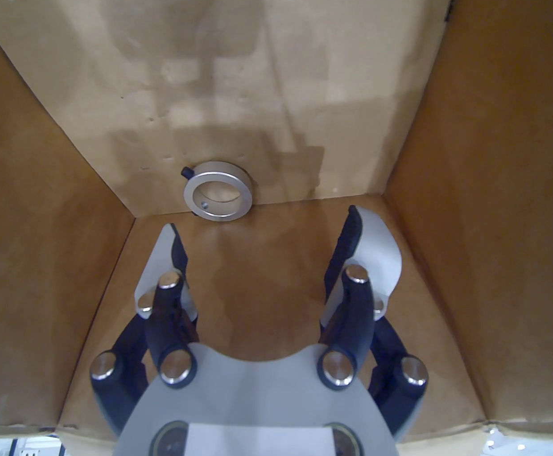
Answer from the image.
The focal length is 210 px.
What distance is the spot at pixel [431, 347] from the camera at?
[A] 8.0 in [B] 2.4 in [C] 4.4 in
[C]
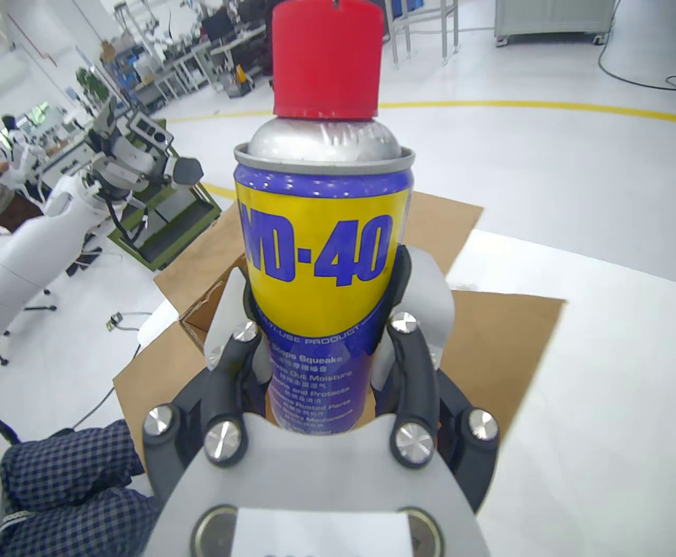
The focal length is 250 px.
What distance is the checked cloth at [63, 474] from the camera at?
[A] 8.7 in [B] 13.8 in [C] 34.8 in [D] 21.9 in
[D]
